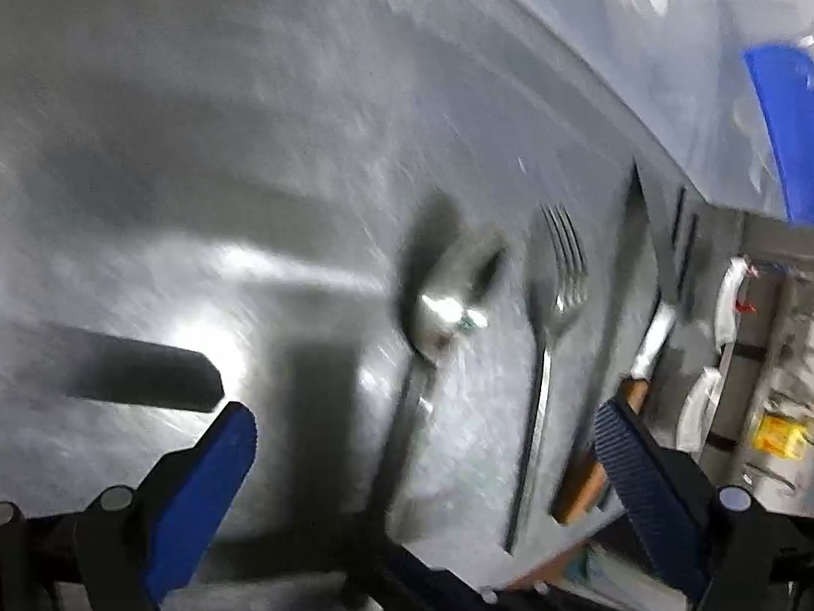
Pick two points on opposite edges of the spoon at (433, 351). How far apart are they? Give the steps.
Real span ≈ 12.4 cm
Opposite edges: (365, 510), (488, 226)
Apparent span = sqrt((488 - 365)^2 + (510 - 226)^2) = 309 px
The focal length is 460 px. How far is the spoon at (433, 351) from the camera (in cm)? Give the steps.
Distance = focal length * real span / apparent span = 460 * 12.4 / 309 = 18.5 cm
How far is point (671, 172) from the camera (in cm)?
30.6
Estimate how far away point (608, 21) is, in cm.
22.0
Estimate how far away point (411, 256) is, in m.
0.16
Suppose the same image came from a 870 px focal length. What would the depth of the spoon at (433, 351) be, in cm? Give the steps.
Distance = focal length * real span / apparent span = 870 * 12.4 / 309 = 34.9 cm
